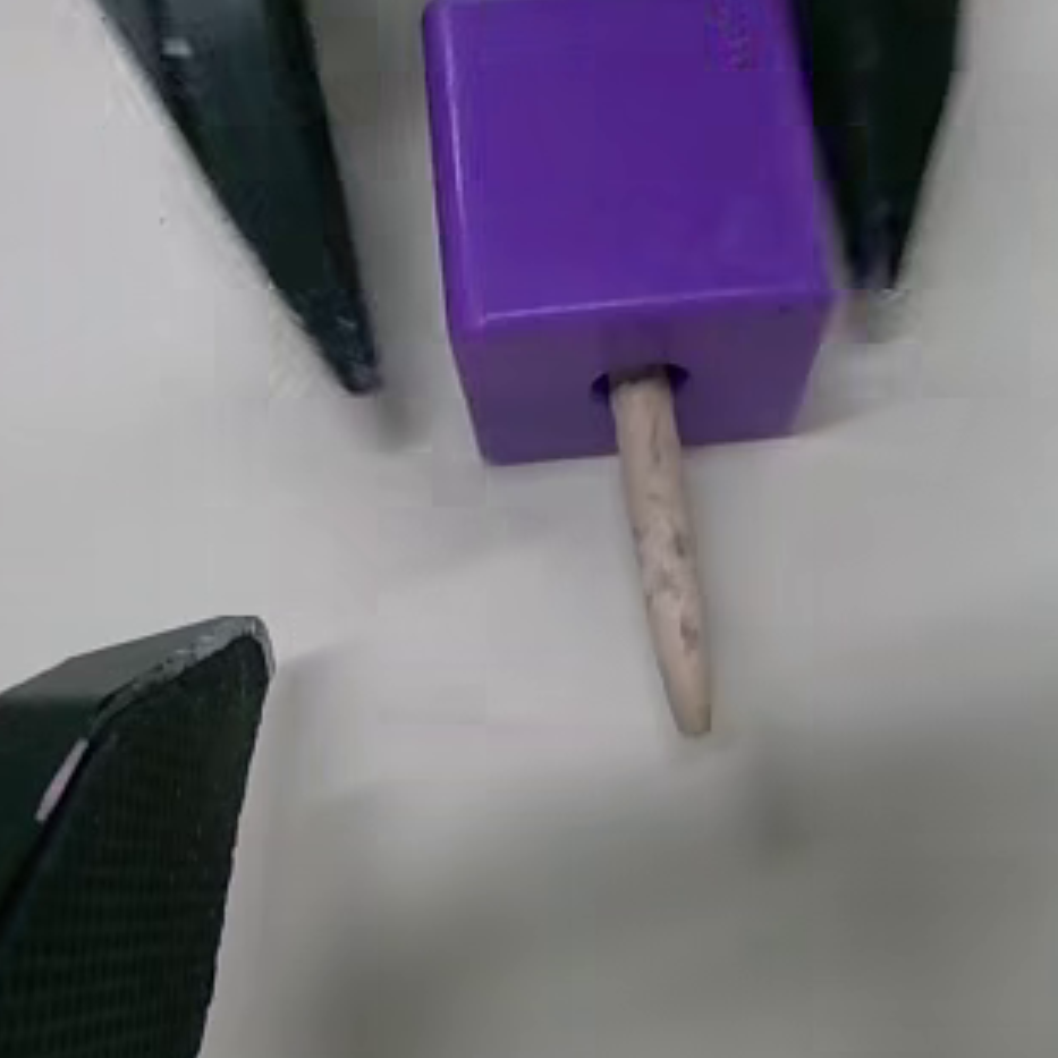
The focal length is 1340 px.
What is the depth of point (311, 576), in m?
0.119
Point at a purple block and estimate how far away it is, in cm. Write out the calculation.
Location: (620, 134)
Edges: (439, 233), (821, 194)
Span in pixels = √((821 − 439)² + (233 − 194)²) = 384 px
Physical span ≈ 2.8 cm
Distance from the camera = focal length × physical span ÷ span in pixels = 1340 × 2.8 ÷ 384 = 9.8 cm
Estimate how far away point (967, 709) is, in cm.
11.6
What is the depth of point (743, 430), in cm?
11.6
